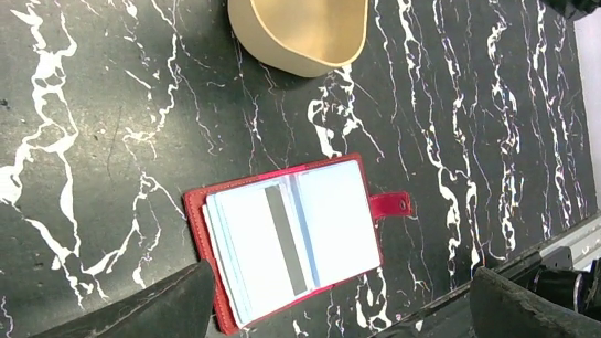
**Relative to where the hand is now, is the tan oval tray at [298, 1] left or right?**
Left, no doubt.

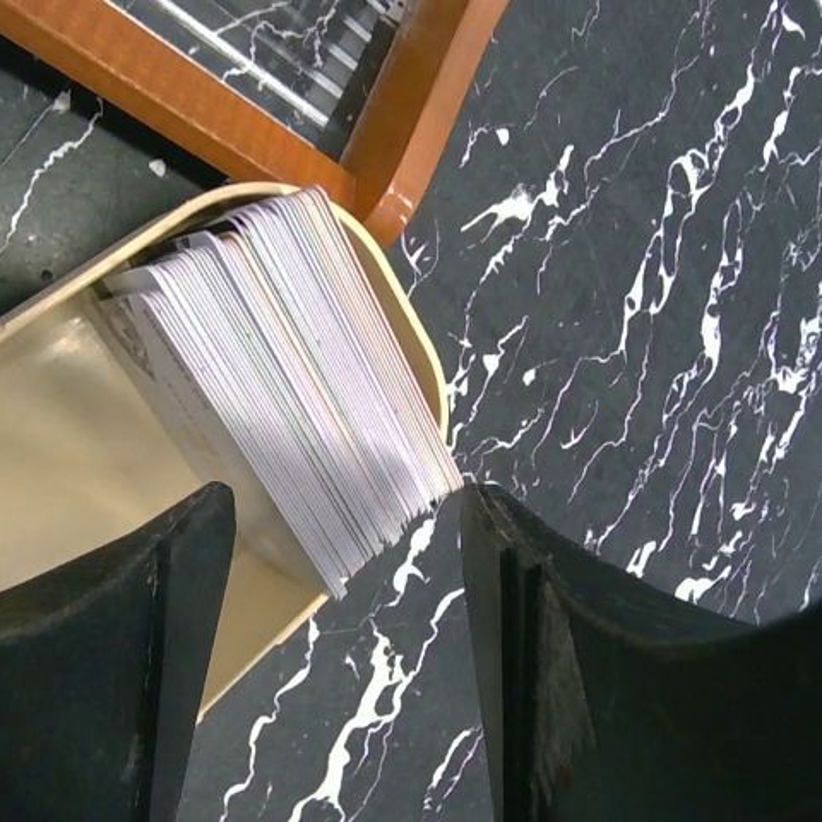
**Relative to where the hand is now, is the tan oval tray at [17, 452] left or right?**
Left, no doubt.

